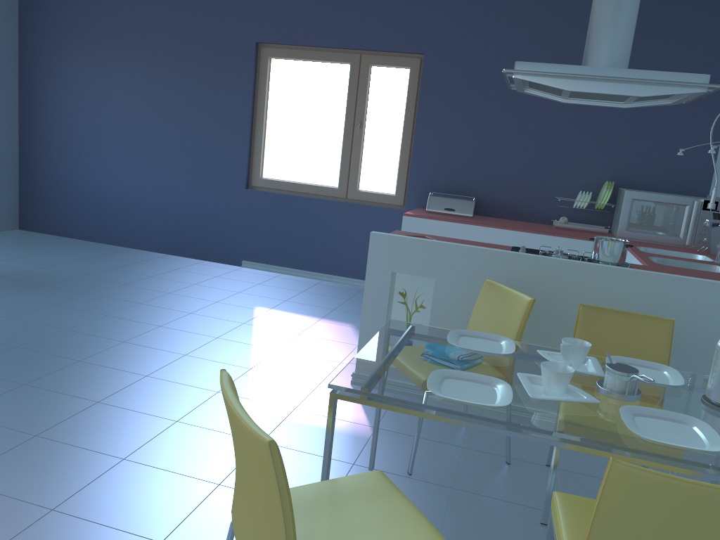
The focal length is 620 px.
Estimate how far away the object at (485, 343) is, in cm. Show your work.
Edge pixels: (447, 337), (515, 347)
Physical size ~ 23.4 cm
Size in the image = sqrt((515 - 447)**2 + (347 - 337)**2) = 69 px
Depth = focal length * physical size / size in the image = 620 * 23.4 / 69 = 210.3 cm
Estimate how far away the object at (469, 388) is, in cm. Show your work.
Edge pixels: (427, 380), (512, 397)
Physical size ~ 23.4 cm
Size in the image = sqrt((512 - 427)**2 + (397 - 380)**2) = 87 px
Depth = focal length * physical size / size in the image = 620 * 23.4 / 87 = 166.8 cm
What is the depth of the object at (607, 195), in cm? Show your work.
Edge pixels: (609, 181), (603, 209)
Physical size ~ 21.2 cm
Size in the image = sqrt((609 - 603)**2 + (209 - 181)**2) = 29 px
Depth = focal length * physical size / size in the image = 620 * 21.2 / 29 = 453.2 cm
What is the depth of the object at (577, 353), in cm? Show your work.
Edge pixels: (576, 338), (576, 369)
Physical size ~ 9.9 cm
Size in the image = 369 - 338 = 31 px
Depth = focal length * physical size / size in the image = 620 * 9.9 / 31 = 198.0 cm
